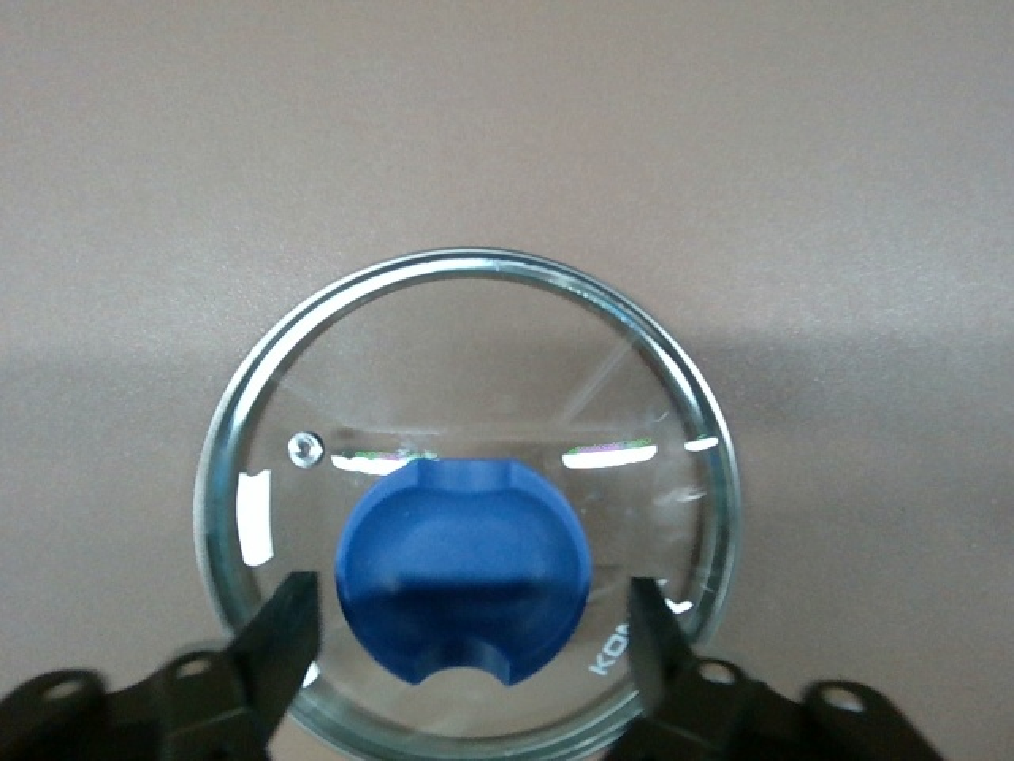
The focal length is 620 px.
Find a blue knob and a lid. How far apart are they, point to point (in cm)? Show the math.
Blue knob: pixel (463, 563), depth ≈ 14.5 cm
Lid: pixel (466, 432), depth ≈ 20.5 cm
Difference across the image ≈ 2.7 cm
Depth difference = 20.5 - 14.5 = 6.0 cm
Straight-line distance = √(difference across the image² + depth difference²) = √(2.7² + 6.0²) = 6.6 cm
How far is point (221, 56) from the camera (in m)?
0.197
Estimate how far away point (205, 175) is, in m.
0.199
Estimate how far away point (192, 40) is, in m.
0.197
